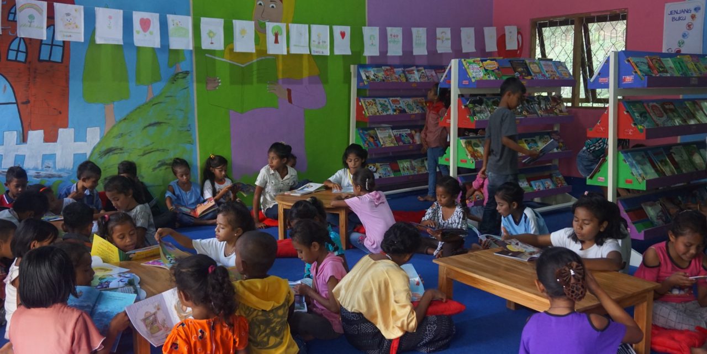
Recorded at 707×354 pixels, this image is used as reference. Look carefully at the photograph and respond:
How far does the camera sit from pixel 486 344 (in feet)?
10.8

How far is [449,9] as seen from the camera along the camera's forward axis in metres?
8.73

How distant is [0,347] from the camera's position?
129 inches

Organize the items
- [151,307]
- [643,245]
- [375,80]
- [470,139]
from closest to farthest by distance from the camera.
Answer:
[151,307] → [643,245] → [470,139] → [375,80]

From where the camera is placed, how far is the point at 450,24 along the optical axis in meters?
8.76

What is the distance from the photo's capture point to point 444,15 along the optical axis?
28.5 feet

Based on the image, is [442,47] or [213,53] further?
[442,47]

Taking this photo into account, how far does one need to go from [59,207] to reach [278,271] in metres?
2.06

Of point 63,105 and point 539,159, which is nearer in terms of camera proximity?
point 63,105

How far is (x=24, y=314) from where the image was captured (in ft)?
7.99

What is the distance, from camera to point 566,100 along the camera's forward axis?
8672mm

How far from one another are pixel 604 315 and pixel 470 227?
2.80 metres

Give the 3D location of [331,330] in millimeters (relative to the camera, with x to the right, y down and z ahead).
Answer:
(-122, 836, 3266)

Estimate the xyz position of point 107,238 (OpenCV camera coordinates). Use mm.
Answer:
(-1477, 371, 3604)

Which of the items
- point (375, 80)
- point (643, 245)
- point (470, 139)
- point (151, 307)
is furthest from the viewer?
point (375, 80)

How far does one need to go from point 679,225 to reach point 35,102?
549 cm

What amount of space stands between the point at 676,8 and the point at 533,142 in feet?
8.10

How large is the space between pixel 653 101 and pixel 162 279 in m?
4.43

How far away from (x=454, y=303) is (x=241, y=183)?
3.54 m

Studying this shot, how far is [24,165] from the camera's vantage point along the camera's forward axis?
18.9 ft

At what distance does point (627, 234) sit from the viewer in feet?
11.9

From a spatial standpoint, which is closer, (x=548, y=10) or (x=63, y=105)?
(x=63, y=105)

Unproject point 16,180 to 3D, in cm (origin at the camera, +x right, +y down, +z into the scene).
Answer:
(-288, 3, 512)
